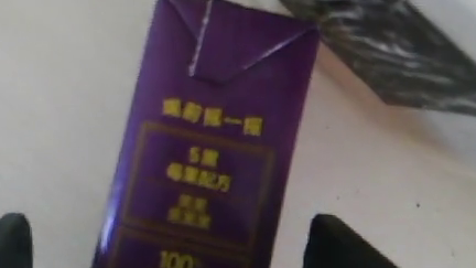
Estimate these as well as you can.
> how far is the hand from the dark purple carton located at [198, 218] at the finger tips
1.0 in
